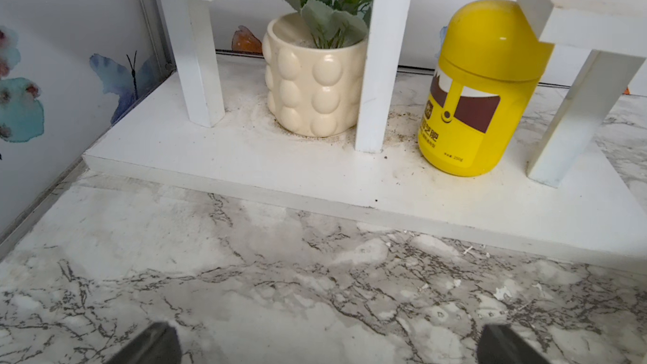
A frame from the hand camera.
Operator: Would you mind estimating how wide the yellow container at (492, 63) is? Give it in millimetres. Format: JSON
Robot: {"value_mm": 67}
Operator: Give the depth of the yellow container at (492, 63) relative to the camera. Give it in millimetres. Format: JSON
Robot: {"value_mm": 213}
